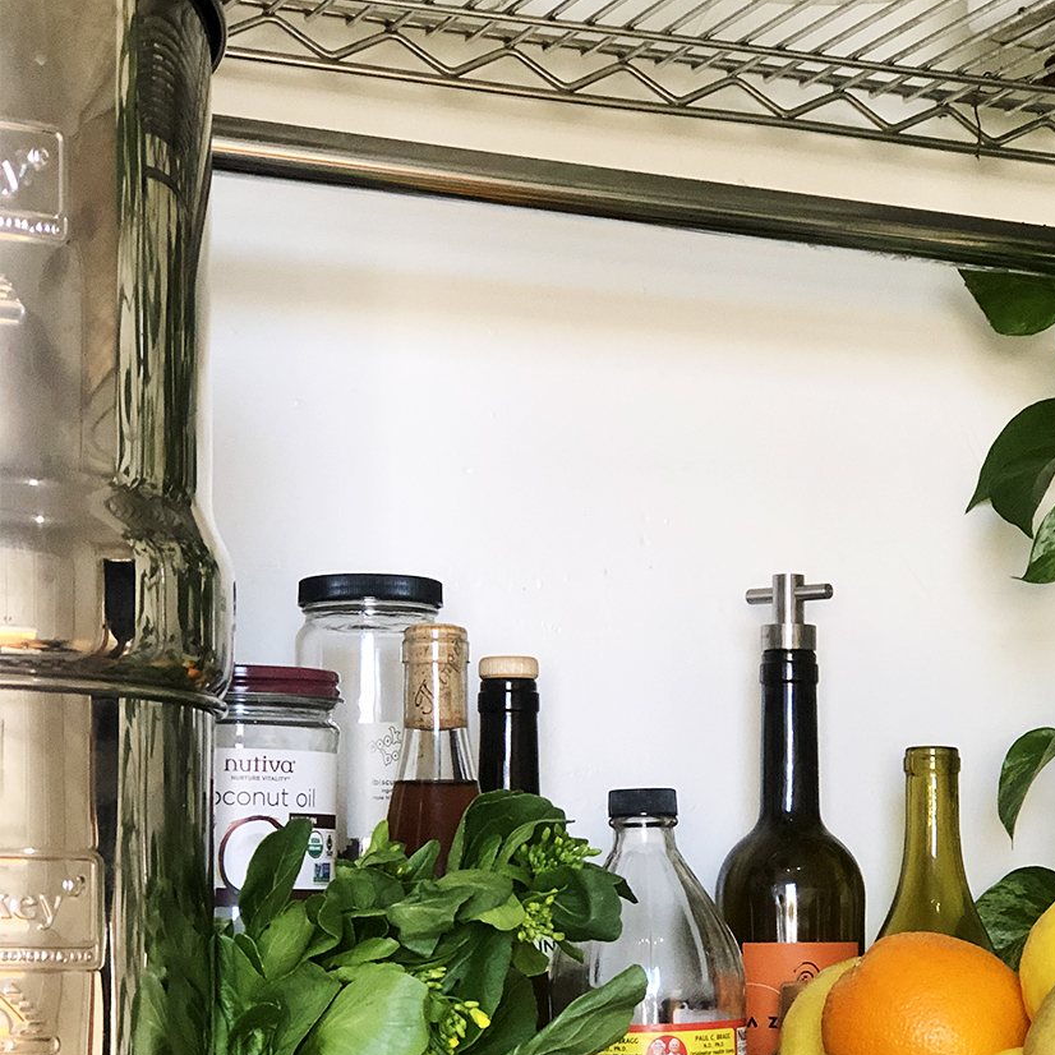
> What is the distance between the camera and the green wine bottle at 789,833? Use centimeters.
162.2 cm.
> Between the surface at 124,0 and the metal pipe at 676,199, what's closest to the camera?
The surface at 124,0.
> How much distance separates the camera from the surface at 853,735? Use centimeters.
174.0 cm.
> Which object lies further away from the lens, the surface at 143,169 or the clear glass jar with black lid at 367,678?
The clear glass jar with black lid at 367,678.
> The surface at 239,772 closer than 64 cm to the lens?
No.
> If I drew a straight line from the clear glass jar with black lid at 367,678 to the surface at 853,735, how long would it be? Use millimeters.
363 mm.
